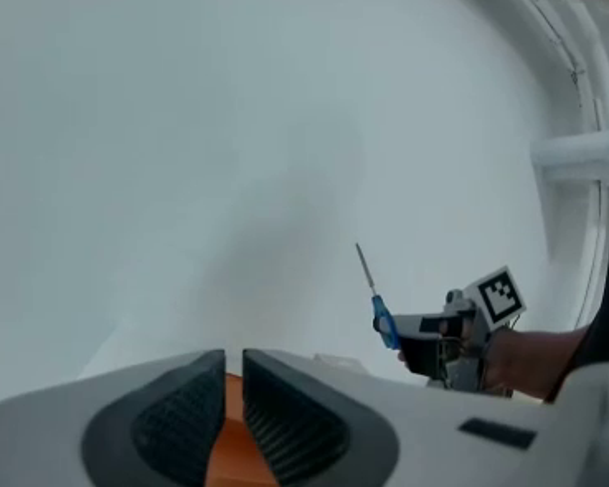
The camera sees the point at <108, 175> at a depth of 521 mm.
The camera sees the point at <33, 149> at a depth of 410 mm.
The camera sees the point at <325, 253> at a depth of 771 mm.
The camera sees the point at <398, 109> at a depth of 801 mm.
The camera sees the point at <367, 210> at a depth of 799 mm.
